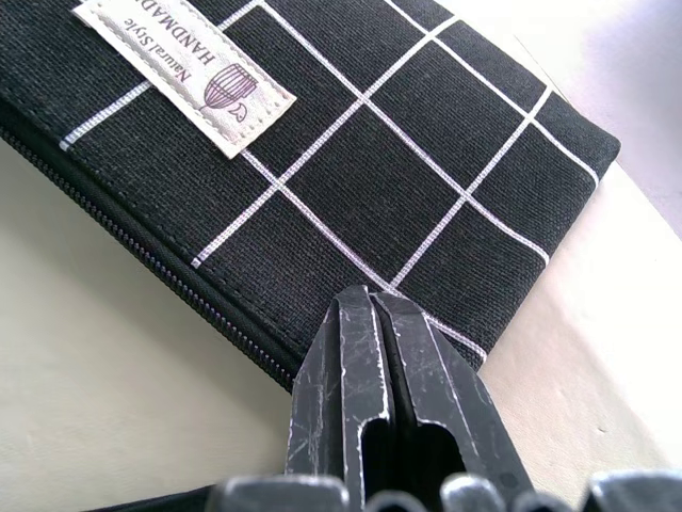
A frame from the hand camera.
The segment joining the small white label at <187, 78> and the spot at pixel <427, 200> has a length of 7.1 centimetres.
Of the two, the small white label at <187, 78> and the spot at pixel <412, 477>, the one nearest the camera is the spot at pixel <412, 477>.
Going straight from the spot at pixel <621, 284> to the spot at pixel <54, 57> covers 17.7 centimetres.
The vector from the spot at pixel <246, 235> to the spot at pixel <409, 483> has a length of 6.3 centimetres.
The spot at pixel <530, 205> and the spot at pixel <412, 477> sit about 9.2 centimetres from each other.
